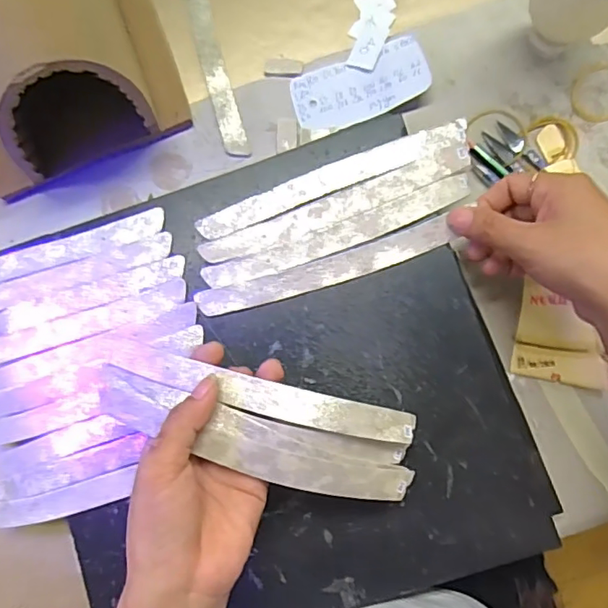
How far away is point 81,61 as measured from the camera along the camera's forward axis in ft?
1.029

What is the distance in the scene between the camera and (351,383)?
1.151ft

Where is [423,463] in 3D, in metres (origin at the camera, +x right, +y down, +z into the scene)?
(0.076, 0.104, 0.342)

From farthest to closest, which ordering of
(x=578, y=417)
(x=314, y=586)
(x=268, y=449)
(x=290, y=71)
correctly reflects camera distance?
(x=290, y=71)
(x=578, y=417)
(x=314, y=586)
(x=268, y=449)

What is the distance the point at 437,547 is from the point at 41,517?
0.265 m

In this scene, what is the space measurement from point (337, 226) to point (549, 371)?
18.5 centimetres

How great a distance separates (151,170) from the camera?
1.386 ft

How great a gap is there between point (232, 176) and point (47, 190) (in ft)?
0.543

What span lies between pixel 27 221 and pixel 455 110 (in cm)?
34.9

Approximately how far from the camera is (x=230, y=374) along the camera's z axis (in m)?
0.292

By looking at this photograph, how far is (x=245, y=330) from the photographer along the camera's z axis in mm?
357

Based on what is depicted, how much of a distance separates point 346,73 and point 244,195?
0.141 metres

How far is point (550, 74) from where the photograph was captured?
42.9 centimetres

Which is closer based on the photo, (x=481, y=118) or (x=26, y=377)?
(x=26, y=377)

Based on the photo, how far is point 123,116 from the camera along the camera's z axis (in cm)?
40.7

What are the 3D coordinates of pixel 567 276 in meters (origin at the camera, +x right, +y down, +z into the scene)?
(0.144, -0.014, 0.304)

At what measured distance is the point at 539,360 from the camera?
391 millimetres

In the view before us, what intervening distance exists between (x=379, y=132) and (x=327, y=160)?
0.042m

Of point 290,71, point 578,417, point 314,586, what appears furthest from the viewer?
point 290,71

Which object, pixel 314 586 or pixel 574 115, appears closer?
pixel 314 586

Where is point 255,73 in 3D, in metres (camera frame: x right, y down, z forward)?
(-0.040, -0.184, 0.431)

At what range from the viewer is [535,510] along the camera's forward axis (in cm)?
33.7
